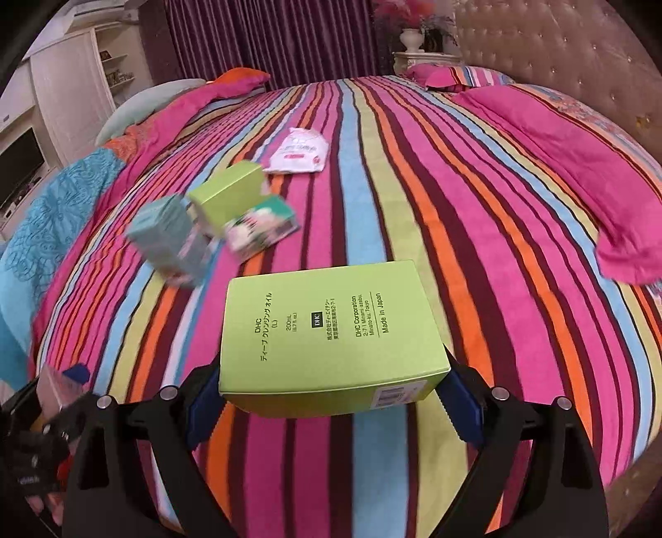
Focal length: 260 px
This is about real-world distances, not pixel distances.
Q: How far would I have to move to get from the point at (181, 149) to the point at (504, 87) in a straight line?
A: 94.4 cm
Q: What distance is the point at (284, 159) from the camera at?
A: 31.8 cm
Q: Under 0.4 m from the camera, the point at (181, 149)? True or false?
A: False
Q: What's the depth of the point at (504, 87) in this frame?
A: 41.5 cm
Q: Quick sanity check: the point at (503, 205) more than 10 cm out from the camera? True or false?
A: True
